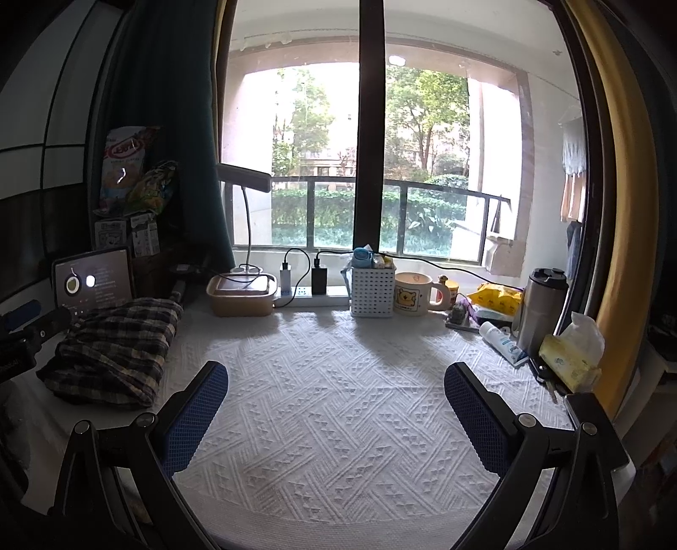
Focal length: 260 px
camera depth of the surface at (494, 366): 15.2 inches
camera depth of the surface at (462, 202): 77.6 inches
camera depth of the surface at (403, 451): 10.0 inches
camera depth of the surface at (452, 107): 64.9 inches
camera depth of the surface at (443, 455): 9.5 inches
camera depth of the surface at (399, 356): 17.4 inches
